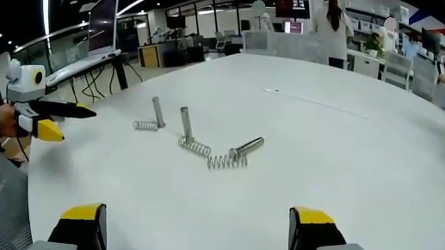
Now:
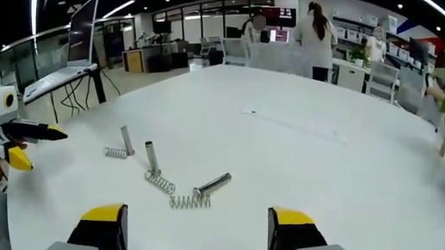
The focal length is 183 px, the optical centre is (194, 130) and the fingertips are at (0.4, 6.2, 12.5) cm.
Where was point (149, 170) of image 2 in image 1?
[183, 136]
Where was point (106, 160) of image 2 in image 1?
[136, 133]
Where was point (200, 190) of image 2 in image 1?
[237, 150]
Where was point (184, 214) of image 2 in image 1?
[220, 173]
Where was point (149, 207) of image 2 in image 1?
[184, 171]
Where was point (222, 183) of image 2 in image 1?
[256, 145]
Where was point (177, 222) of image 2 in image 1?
[215, 181]
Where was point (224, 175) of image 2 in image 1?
[257, 139]
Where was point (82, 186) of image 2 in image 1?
[111, 157]
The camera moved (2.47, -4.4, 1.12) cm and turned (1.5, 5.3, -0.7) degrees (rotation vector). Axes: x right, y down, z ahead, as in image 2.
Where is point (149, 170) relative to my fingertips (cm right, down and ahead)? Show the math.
Match in image 1: (183, 136)
Lens distortion: small
With the camera's turn undone = (183, 136) rotated by (-1.5, -5.3, 0.7) degrees = (166, 141)
Shift in y = 141 − 170 = -29 px
Pixels from centre = 141 − 130 = 11 px
Depth = (focal length × move down − pixels from centre × move ahead) / shift = (183 × (-4.4) − 11 × 1.12) / (-29) = (-805.2 − 12.32) / (-29) = -817.52 / (-29) = 28.2 cm
Right of the camera ≈ -7.2 cm
Down from the camera ≈ 6.5 cm
From the fingertips = (right, down, depth) − fingertips = (-7.2, 6.5, 28.2) − (0.4, 6.2, 12.5) = (-7.6, 0.3, 15.7) cm
Would closing now pinch that exact spot? no
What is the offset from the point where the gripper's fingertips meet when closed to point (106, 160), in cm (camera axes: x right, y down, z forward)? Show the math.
Match in image 1: (136, 133)
Lens distortion: too large to triangulate
Depth ≈ 31.5 cm
Right of the camera ≈ -16.7 cm
Down from the camera ≈ 5.7 cm
From the fingertips = (right, down, depth) − fingertips = (-16.7, 5.7, 31.5) − (0.4, 6.2, 12.5) = (-17.1, -0.5, 19.0) cm
Would closing now pinch that exact spot? no
